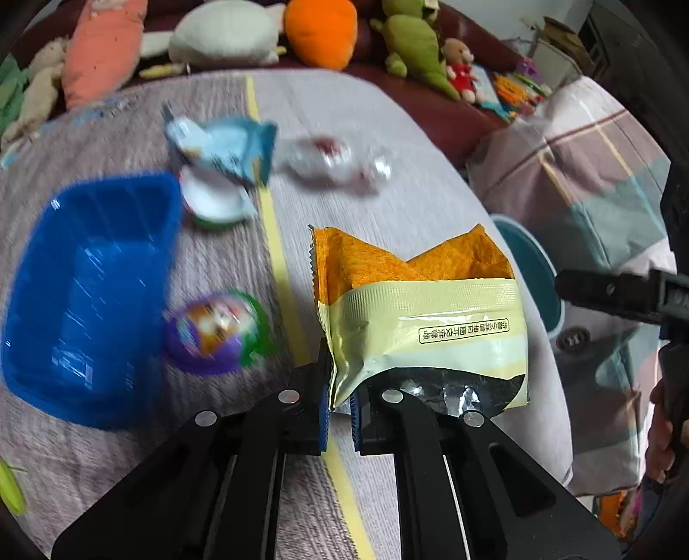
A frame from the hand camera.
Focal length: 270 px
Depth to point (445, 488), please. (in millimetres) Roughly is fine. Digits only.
42
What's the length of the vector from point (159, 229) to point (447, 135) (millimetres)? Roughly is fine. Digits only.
673
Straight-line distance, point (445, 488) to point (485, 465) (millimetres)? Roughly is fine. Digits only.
13
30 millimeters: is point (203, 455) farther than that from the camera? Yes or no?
Yes.
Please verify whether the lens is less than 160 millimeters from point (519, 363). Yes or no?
Yes.
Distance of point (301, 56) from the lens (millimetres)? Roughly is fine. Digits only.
577
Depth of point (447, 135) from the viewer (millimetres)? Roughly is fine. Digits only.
566
